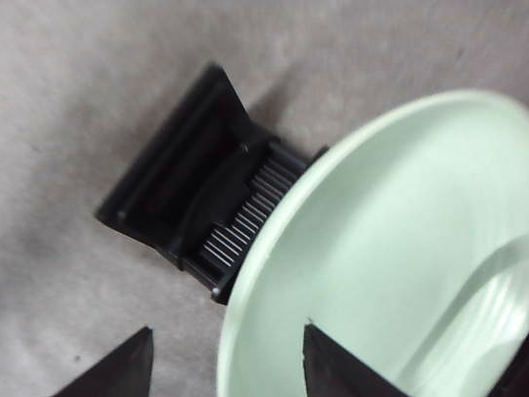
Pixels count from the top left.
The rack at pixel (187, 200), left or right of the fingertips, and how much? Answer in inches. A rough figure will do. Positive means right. -1
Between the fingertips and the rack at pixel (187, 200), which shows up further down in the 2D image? the fingertips
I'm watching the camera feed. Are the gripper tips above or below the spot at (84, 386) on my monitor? above
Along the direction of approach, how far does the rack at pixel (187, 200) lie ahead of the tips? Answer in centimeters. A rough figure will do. 18
